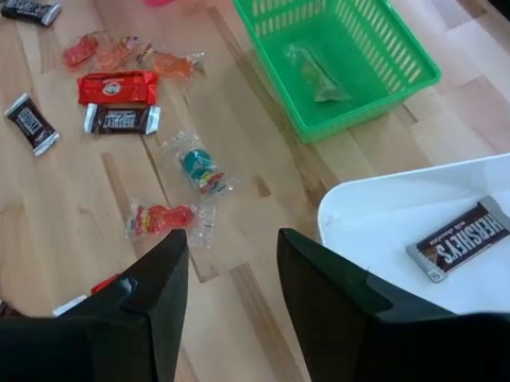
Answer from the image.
Q1. Identify whether the green basket near (350,48) is left or right of the gripper in the image.
A1. right

Q2. Along the gripper's pointing direction, how far is the fingertip plane from the green basket near (350,48)? No need to be exact. Say it as you would aloud.
A2. two hundred sixty-two millimetres

Q3. Self-check: in my camera frame, up or down to aim at the green basket near (350,48)?
A3. up

